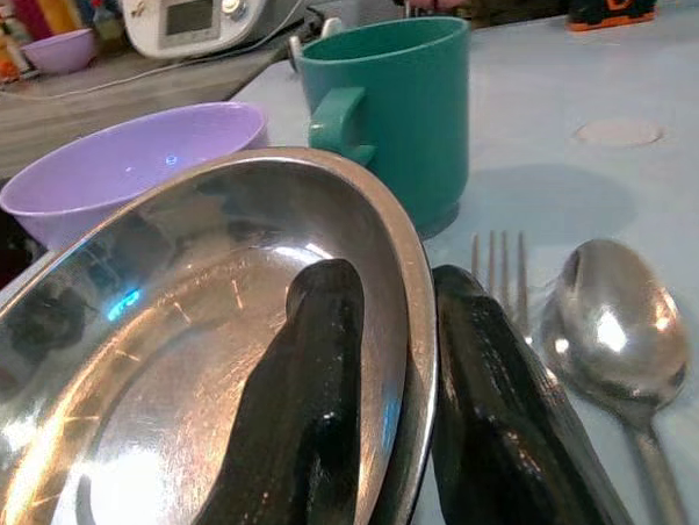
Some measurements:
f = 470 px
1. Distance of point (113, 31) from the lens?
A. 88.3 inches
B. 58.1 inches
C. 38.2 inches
C.
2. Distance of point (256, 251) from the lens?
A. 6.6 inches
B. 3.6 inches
A.
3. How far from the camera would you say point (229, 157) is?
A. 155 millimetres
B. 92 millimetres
A.
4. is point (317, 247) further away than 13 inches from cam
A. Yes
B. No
B.
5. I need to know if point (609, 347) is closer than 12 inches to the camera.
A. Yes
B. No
A.
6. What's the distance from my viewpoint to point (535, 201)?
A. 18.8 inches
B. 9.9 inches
B.
